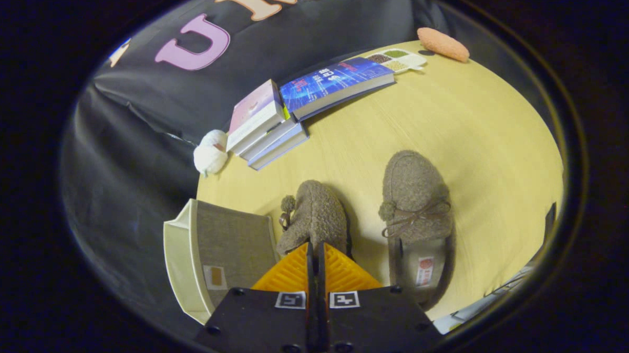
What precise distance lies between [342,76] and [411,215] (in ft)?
1.252

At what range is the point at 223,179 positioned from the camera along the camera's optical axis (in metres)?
0.508

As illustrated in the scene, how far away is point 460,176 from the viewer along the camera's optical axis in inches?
7.59

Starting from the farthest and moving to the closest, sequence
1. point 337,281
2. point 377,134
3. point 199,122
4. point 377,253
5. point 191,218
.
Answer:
point 199,122 → point 377,134 → point 377,253 → point 191,218 → point 337,281

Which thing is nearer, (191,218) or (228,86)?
(191,218)

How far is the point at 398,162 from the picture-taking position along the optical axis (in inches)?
7.82

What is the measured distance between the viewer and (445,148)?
21.9 centimetres

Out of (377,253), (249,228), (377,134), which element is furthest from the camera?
(377,134)

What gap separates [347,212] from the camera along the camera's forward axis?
271mm

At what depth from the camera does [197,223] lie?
175 millimetres

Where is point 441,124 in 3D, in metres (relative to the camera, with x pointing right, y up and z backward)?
(0.226, 0.110, -0.235)

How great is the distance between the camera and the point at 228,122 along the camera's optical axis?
729mm

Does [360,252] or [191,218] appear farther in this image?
[360,252]

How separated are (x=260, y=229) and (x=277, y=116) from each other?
0.831 ft

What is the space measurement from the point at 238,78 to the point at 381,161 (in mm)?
677

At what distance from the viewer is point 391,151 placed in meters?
0.270

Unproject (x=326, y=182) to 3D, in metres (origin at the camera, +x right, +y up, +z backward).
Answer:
(0.022, -0.012, -0.312)

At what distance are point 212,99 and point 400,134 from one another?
758 mm

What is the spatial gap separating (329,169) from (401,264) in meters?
0.225

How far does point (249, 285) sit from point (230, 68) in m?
0.787

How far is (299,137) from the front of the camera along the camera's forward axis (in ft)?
1.212

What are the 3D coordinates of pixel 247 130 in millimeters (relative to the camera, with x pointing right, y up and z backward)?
(-146, 116, -345)
